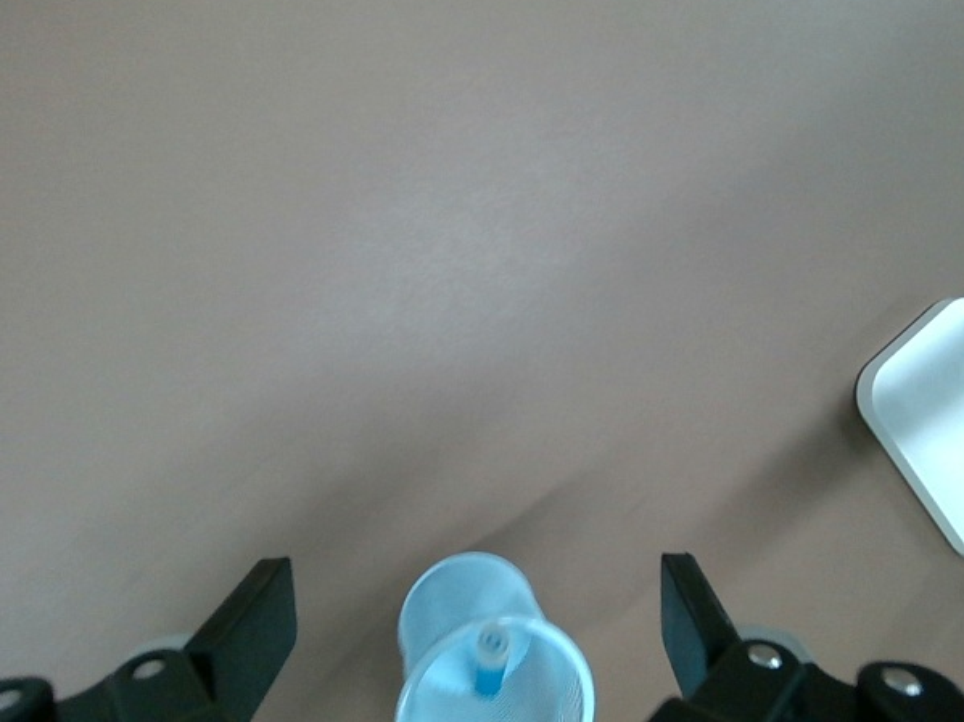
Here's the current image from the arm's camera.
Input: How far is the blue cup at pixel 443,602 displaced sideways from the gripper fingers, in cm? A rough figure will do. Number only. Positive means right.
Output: -3
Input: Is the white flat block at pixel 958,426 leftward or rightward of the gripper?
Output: right
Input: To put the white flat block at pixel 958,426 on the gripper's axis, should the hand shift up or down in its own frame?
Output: down
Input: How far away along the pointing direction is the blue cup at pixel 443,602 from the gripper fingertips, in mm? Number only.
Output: 154
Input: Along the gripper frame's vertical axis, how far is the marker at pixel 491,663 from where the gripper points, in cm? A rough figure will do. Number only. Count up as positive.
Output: -10
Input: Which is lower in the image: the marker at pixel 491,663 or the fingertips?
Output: the marker at pixel 491,663
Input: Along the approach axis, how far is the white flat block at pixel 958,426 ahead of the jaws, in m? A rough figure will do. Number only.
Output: 0.25
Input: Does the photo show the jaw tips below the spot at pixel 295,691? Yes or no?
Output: no
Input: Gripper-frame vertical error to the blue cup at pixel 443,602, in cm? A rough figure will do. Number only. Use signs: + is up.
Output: -10
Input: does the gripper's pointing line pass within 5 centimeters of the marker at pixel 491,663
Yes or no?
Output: no
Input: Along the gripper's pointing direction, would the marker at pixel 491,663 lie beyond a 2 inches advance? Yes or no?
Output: yes
